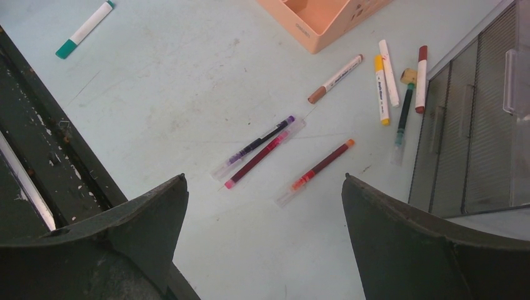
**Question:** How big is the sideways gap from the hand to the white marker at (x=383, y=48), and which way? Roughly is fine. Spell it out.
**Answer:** Nineteen centimetres right.

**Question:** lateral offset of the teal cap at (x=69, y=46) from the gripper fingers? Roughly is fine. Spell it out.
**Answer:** Thirty centimetres left.

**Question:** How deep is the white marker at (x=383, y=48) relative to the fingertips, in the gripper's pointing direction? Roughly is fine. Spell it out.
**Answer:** Thirty-three centimetres.

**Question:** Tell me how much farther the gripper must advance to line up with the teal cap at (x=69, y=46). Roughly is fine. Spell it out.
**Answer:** Thirty centimetres.

